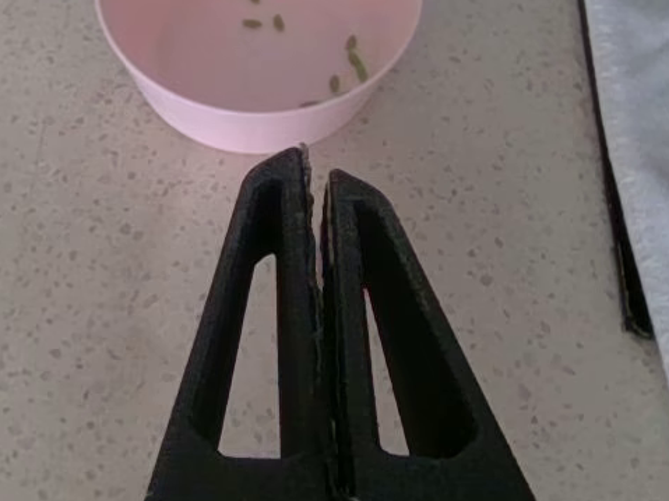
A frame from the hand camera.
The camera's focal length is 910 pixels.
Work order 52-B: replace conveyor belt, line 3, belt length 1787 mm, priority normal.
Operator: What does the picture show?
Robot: A black two-fingered gripper points toward a pink bowl holding a few small green pieces on a speckled countertop, with a whitish cloth-like item at the right.
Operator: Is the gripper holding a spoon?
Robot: No, there is no spoon in the gripper.
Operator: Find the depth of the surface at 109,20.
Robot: ~30.6 centimeters.
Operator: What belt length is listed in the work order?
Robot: 1787 mm
